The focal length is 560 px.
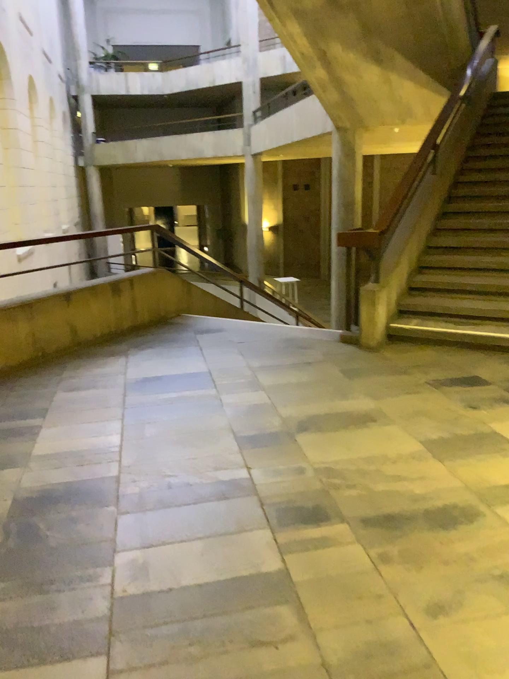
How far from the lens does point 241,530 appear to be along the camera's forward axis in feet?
7.29

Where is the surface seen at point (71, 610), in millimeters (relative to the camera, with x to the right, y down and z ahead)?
(-590, 902, 1830)

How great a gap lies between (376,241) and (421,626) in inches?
137

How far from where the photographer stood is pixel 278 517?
7.56 ft

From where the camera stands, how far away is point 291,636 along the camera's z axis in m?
1.69

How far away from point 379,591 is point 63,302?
365cm

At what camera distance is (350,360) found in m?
4.24

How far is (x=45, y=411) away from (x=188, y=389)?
0.90 meters

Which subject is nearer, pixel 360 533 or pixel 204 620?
pixel 204 620

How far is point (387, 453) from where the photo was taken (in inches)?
110

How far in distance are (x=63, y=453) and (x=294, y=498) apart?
4.11 ft

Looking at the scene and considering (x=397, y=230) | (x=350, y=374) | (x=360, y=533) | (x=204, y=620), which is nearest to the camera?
(x=204, y=620)

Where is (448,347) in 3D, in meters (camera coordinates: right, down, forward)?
(1.52, 0.12, 4.41)

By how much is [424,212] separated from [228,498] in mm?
3195

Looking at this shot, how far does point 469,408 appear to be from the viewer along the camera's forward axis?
3307mm

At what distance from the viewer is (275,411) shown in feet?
11.1

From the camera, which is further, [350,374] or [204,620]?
[350,374]

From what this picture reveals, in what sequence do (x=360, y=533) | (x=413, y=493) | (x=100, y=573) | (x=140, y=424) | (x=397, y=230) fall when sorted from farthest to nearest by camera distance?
(x=397, y=230), (x=140, y=424), (x=413, y=493), (x=360, y=533), (x=100, y=573)

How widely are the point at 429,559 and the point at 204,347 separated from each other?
2968 mm

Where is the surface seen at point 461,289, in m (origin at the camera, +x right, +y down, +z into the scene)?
(1.78, -0.37, 4.82)

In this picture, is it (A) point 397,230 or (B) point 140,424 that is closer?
(B) point 140,424

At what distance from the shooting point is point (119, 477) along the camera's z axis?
2650mm

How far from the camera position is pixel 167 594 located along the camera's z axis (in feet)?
6.19
